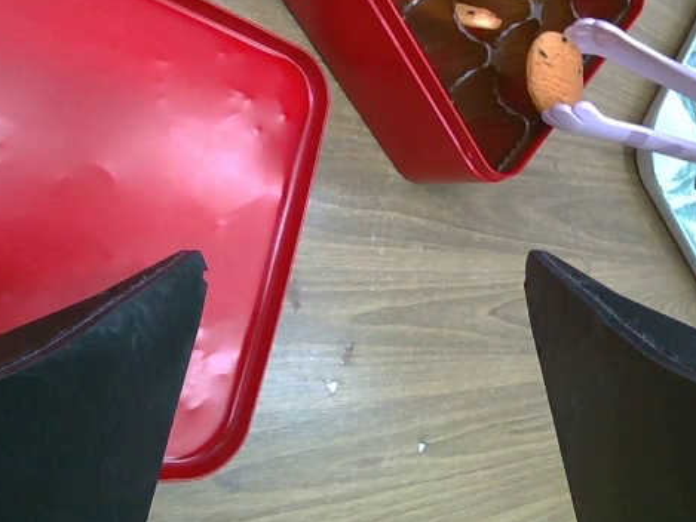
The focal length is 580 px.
Prompt: Looking at the front of a transparency of this image, is the cookie on the right or left of the red lid?
Response: right

Prompt: With the camera's rightward direction counted as positive, is the sideways correction the gripper needs to line up with the cookie negative or positive?
Response: positive

